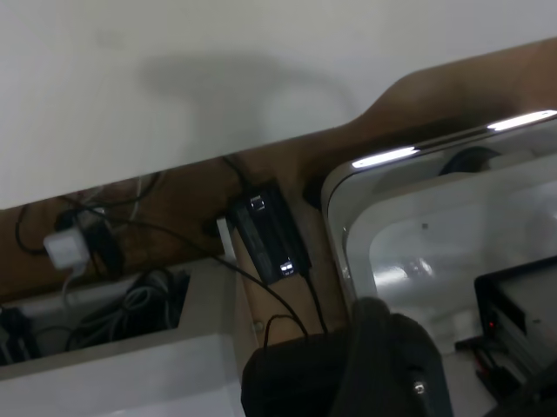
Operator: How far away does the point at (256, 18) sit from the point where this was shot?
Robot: 38.6 centimeters
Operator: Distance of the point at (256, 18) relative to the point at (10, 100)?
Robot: 19.0 centimeters
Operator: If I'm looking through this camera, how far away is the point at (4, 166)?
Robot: 40.8 centimeters
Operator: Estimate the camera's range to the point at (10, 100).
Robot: 39.4 centimeters
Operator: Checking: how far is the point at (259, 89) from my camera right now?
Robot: 40.0 centimeters
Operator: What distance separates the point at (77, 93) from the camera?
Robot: 39.5 centimeters
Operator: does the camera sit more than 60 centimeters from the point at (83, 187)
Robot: nope
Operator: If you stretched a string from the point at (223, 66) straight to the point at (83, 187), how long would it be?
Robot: 14.4 centimeters
